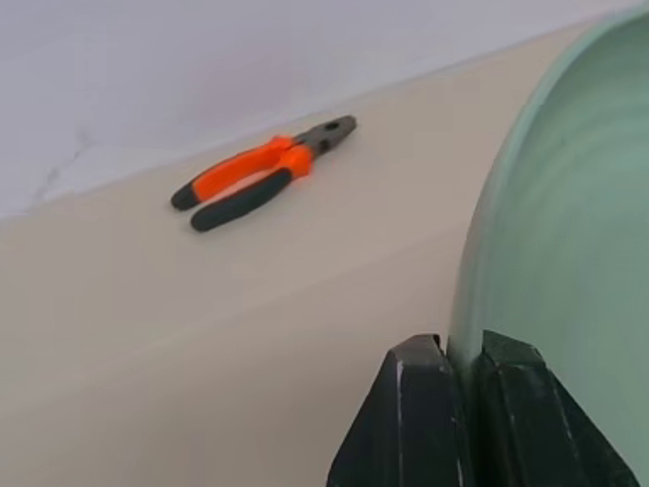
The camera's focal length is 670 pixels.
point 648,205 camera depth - 146 millimeters
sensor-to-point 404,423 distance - 69 millimeters
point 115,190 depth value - 510 millimeters
